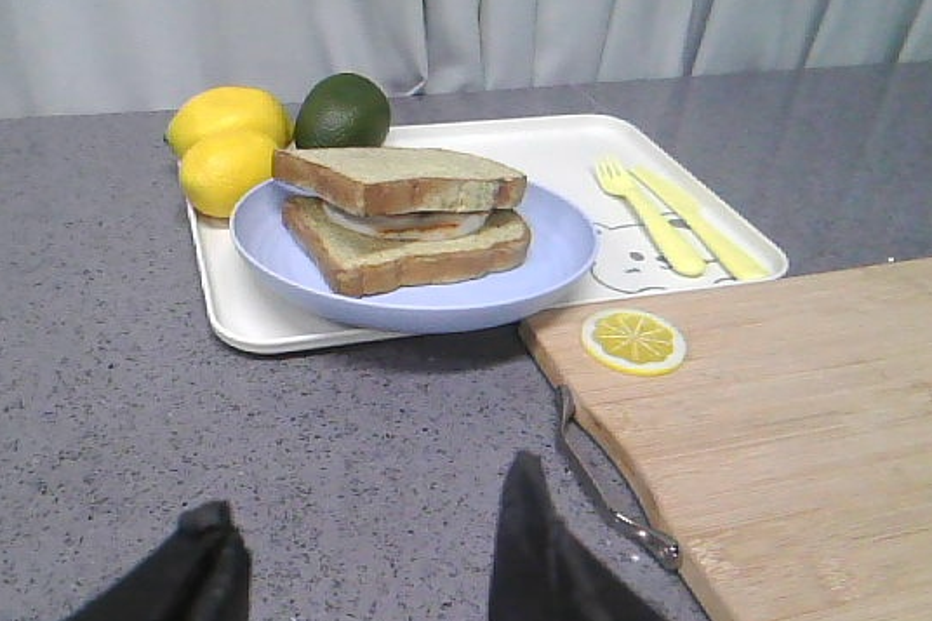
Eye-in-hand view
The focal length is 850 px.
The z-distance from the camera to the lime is 0.614 meters.
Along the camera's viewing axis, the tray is 0.522 meters out.
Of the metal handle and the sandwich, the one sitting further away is the sandwich.
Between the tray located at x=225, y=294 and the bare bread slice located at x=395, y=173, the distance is 0.128 meters.
